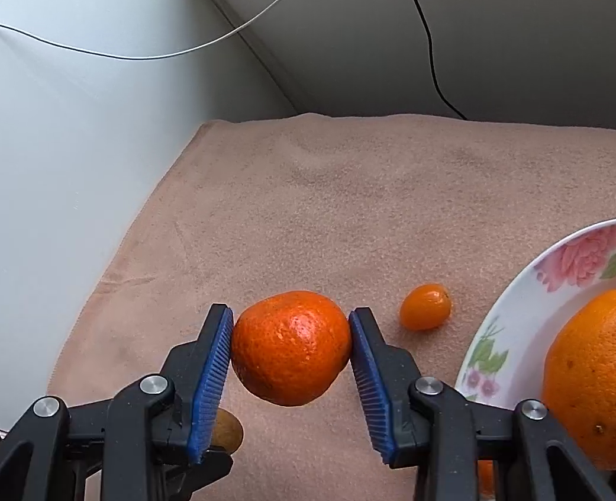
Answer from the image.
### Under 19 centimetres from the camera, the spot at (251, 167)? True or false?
false

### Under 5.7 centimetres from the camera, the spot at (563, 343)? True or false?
false

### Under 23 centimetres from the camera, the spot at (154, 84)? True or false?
false

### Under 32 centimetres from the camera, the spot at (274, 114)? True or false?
false

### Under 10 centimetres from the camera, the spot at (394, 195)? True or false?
false

